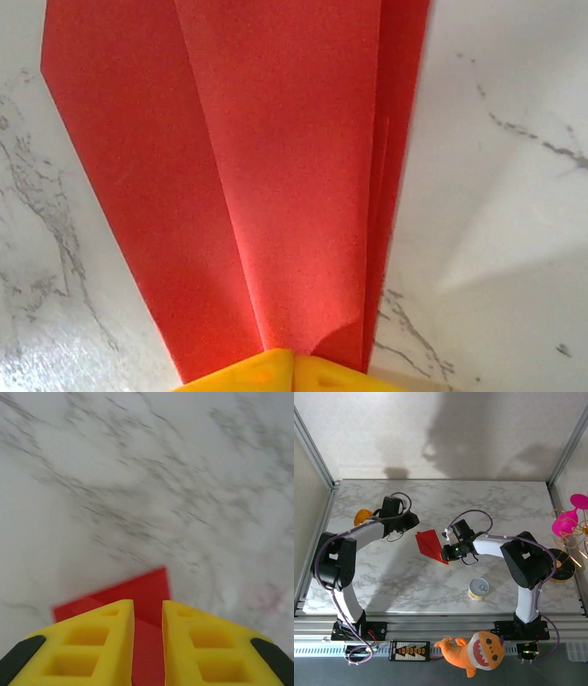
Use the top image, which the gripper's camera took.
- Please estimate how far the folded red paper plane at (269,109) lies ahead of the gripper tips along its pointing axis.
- The folded red paper plane at (269,109) is 1.9cm ahead.
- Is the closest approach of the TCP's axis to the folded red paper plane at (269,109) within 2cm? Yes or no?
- No
